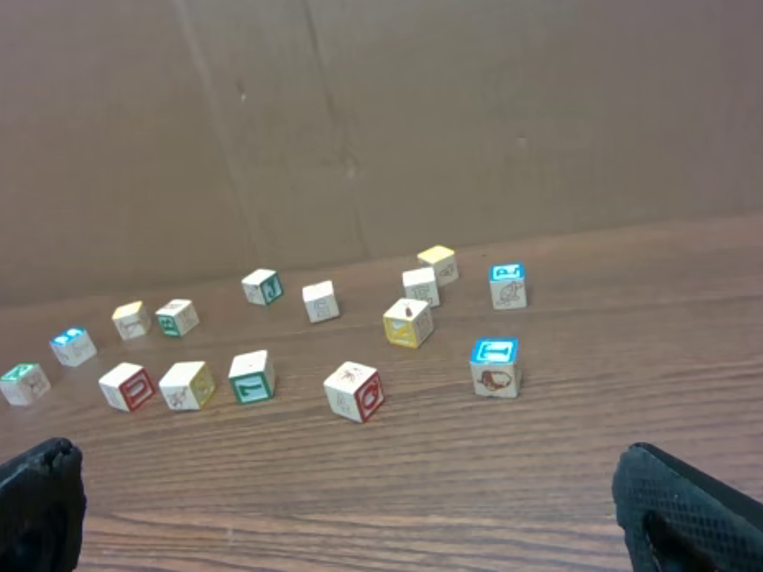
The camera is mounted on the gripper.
Input: Drawing a vertical line through the blue-faced cube at x=492, y=360, how many of the blue-lettered cube at x=252, y=375 and the blue-faced cube at x=492, y=360 lie strictly to its left in the picture: one or none?
Output: one
Input: With col = int(2 * x / width), which index would the blue-lettered cube at x=252, y=375 get, column 0 or column 1?
Output: column 0
Input: Scanning the image like a line of English text, which would you come to first, the blue-faced cube at x=492, y=360 or the wooden cube at x=354, y=383?
Output: the wooden cube
